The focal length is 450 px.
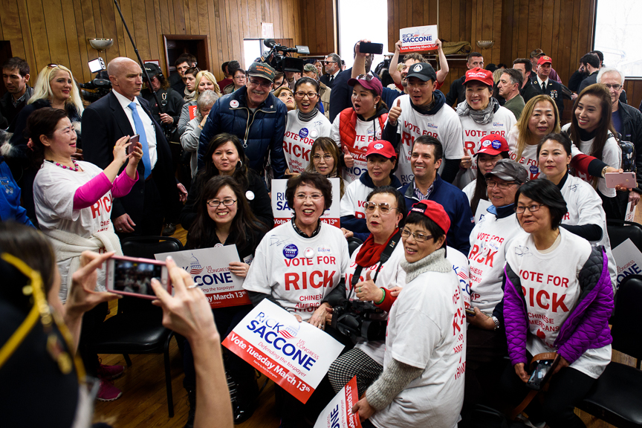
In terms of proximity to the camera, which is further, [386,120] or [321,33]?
[321,33]

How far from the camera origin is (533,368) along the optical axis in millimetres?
2133

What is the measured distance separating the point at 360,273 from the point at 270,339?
58 centimetres

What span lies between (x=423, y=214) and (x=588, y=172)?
1.63 metres

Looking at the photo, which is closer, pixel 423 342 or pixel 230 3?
pixel 423 342

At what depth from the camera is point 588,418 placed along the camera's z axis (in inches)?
93.6

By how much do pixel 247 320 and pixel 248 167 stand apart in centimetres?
144

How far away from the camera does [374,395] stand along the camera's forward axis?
5.95 ft

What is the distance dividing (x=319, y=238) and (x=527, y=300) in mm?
1122

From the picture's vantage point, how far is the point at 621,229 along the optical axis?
2775 millimetres

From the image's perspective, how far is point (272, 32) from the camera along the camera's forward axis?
32.3 feet

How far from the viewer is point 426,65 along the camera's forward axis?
10.7 ft

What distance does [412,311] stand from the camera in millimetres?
1733

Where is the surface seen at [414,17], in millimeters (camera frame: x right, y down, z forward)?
(2100, -4426, 10117)

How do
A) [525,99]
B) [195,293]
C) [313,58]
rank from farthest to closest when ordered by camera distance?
1. [313,58]
2. [525,99]
3. [195,293]

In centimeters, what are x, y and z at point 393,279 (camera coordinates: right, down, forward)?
(36, 33, 222)

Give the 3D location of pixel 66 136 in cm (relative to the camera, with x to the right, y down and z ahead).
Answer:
(-145, -44, 257)

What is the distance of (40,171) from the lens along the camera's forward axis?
8.23ft

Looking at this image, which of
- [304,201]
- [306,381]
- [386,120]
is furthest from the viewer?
[386,120]

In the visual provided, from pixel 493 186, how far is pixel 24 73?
4.80 meters

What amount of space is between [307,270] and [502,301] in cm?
106

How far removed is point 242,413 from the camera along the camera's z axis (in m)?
2.47

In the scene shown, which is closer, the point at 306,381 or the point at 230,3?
the point at 306,381
